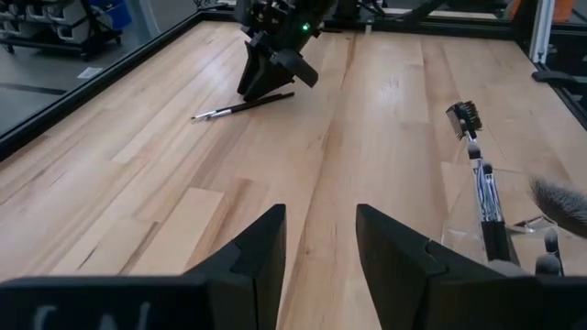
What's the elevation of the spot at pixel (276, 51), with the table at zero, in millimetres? 81
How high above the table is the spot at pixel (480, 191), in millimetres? 99
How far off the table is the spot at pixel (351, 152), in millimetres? 0
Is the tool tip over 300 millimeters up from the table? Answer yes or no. no
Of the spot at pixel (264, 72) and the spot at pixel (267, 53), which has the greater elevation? spot at pixel (267, 53)
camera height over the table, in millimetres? 242
